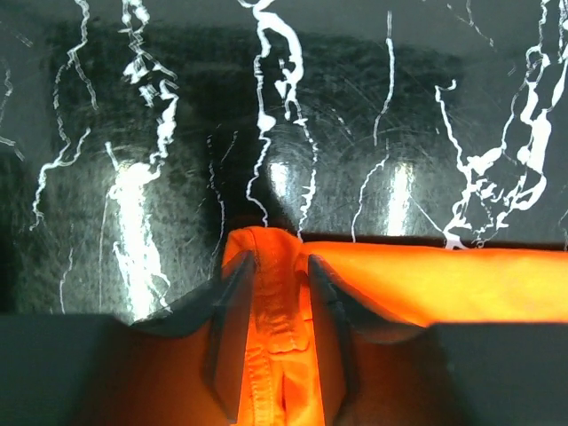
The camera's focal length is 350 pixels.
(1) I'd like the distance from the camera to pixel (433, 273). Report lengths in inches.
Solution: 6.9 in
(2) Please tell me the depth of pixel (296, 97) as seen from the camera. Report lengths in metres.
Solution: 0.145 m
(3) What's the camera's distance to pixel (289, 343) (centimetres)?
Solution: 16.0 cm
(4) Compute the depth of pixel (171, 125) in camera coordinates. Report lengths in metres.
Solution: 0.138 m
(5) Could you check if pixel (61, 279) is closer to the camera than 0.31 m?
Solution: yep
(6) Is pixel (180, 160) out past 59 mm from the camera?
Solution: yep
